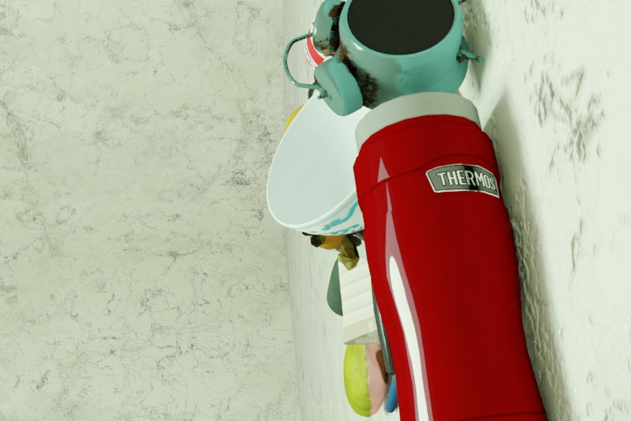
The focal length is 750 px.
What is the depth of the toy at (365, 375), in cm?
87.5
